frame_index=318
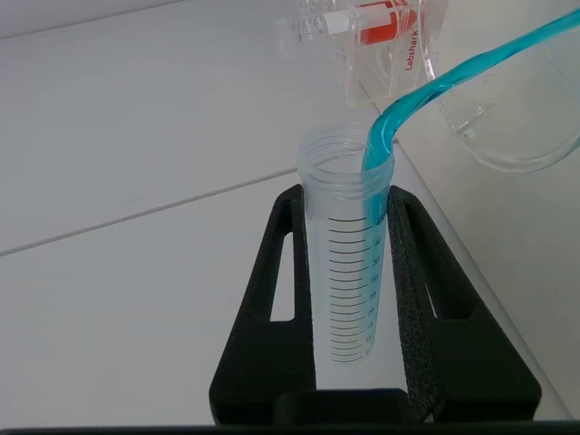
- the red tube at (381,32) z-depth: 290 mm
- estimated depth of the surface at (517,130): 254 mm
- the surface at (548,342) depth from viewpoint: 306 mm
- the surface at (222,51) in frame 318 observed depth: 556 mm
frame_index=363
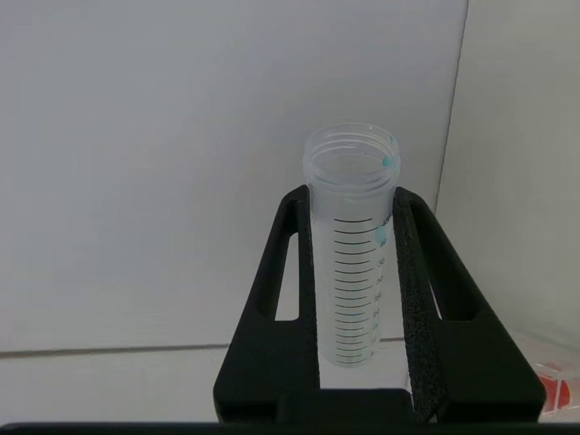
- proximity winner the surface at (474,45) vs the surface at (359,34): The surface at (359,34)
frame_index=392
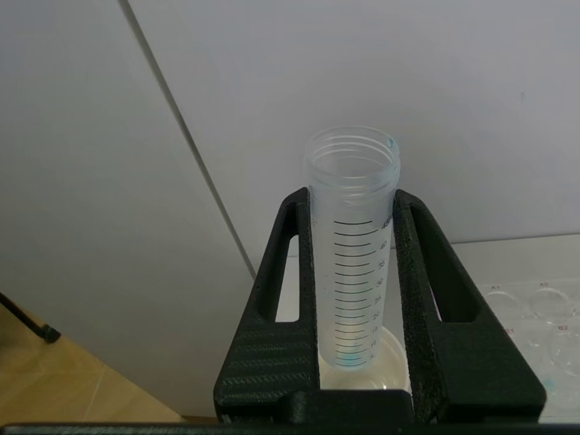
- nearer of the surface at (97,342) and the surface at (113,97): The surface at (113,97)
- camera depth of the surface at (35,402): 1299 mm
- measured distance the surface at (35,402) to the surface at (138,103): 1383 mm
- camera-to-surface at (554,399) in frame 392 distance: 301 mm
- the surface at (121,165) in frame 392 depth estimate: 366 mm
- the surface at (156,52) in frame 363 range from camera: 332 mm
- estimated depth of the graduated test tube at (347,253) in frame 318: 138 mm
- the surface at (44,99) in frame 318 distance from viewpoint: 529 mm
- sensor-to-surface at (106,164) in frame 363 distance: 350 mm
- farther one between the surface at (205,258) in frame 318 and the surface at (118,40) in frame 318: The surface at (118,40) in frame 318
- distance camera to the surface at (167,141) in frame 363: 355 mm
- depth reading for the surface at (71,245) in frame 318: 404 mm
